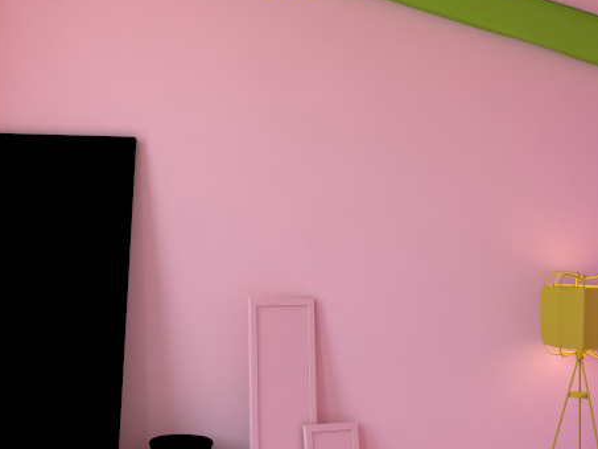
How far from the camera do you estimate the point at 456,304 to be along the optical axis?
713 cm

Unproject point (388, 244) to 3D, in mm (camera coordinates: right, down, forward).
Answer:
(545, 122, 7099)

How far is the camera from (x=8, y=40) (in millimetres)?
6961

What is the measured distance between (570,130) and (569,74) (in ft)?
1.13

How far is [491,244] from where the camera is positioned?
281 inches

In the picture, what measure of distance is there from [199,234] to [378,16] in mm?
1706

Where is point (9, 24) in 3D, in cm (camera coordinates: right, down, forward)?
(-172, -119, 696)

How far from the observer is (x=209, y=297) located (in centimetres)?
704

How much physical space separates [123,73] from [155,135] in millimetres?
416

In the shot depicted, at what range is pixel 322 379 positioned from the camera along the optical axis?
7090 millimetres

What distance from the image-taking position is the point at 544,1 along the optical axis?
699cm

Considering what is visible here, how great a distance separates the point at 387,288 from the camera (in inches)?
280

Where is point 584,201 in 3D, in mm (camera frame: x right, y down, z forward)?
(1757, -142, 7157)

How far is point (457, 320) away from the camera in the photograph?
7127 millimetres

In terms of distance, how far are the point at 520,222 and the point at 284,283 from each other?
1491 millimetres

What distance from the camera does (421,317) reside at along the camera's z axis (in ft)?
23.3

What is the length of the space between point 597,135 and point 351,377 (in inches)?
83.2

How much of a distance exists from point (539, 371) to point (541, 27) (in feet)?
6.88
